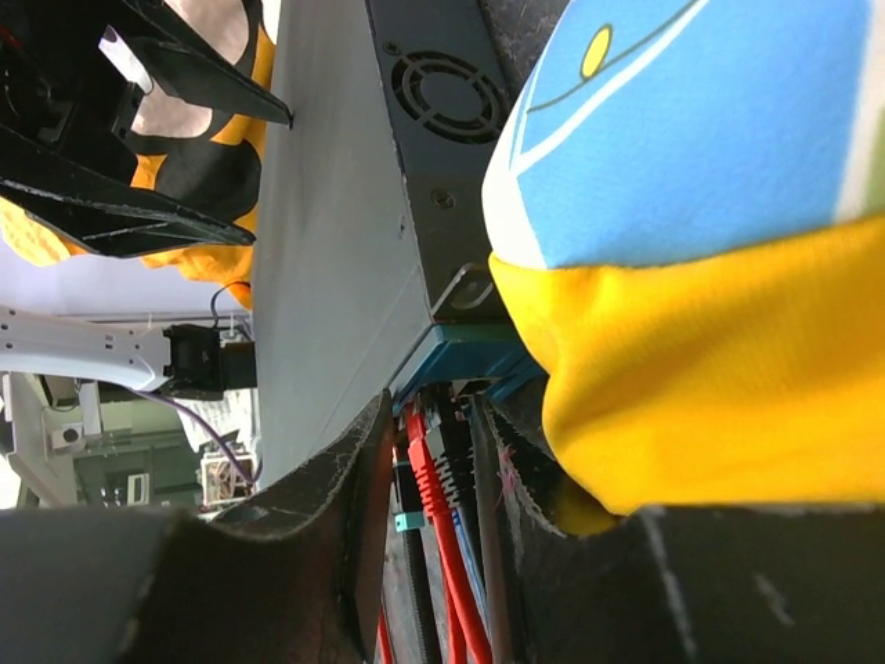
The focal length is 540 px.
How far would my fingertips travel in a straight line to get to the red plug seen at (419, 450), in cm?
2.0 cm
